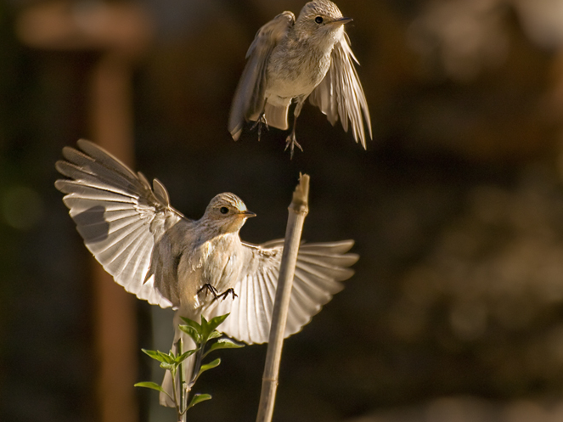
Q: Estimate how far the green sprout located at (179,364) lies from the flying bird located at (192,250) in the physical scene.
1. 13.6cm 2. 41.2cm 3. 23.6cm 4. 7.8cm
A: 4
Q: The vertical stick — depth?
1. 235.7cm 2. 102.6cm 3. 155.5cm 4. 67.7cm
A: 4
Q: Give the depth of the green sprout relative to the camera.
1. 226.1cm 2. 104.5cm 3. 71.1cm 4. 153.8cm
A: 3
